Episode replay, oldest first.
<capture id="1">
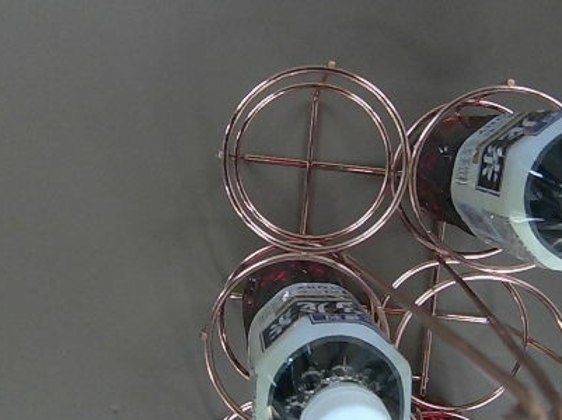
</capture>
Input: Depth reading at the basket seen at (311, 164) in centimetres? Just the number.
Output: 43.4
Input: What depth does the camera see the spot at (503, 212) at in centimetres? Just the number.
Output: 27.7
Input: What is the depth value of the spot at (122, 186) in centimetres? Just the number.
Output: 43.5
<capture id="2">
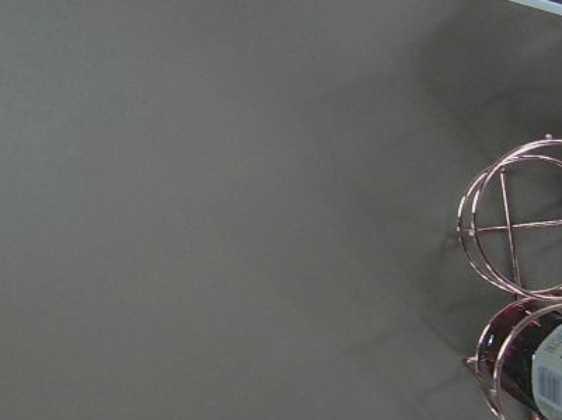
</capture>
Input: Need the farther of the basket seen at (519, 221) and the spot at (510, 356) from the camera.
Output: basket seen at (519, 221)
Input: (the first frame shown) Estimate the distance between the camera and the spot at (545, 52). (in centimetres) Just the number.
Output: 43.4
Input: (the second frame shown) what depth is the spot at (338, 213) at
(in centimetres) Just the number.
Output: 47.1
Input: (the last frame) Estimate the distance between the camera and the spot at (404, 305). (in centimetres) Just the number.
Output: 45.9
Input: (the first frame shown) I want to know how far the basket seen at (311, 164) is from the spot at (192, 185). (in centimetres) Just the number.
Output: 8.1
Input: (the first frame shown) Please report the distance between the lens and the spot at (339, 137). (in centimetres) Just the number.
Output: 43.6
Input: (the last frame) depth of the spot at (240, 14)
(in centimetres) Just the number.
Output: 49.2
